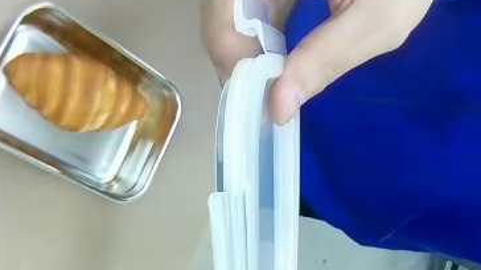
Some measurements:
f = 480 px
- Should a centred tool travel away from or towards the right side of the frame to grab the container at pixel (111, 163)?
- away from
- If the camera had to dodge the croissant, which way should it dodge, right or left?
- right
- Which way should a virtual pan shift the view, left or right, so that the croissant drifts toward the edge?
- right
